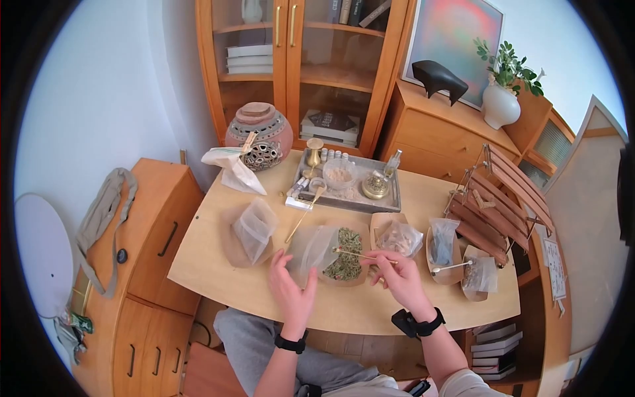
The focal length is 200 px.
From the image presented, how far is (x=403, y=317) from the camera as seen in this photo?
0.319 meters

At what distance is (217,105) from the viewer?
30.54 inches

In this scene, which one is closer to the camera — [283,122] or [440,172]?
[283,122]

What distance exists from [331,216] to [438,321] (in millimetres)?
361

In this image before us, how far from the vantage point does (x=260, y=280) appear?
41.3cm

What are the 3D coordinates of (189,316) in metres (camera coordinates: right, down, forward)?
(-0.724, 0.646, 0.751)

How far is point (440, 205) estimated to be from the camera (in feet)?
2.058

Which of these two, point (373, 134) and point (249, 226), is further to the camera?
point (373, 134)

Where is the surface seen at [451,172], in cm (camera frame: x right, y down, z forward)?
(59.1, -10.6, 81.9)

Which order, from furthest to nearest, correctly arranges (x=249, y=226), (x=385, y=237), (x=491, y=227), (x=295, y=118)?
(x=295, y=118), (x=491, y=227), (x=385, y=237), (x=249, y=226)

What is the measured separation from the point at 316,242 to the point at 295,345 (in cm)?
22.6

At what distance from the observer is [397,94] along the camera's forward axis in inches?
27.61

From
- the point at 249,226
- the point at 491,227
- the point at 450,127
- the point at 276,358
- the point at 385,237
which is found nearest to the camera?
the point at 276,358

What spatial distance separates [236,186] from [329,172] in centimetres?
28.3

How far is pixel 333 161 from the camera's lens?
2.051 feet

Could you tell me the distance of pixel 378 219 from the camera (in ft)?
1.772

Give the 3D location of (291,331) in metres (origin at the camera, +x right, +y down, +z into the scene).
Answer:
(-0.066, 0.267, 0.328)

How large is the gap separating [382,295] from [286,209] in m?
0.329

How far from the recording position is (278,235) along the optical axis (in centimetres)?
50.5

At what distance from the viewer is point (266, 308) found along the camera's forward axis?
37.9 cm

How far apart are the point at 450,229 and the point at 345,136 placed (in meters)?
0.607

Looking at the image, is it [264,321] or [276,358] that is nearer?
[276,358]

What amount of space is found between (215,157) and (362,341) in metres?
1.180
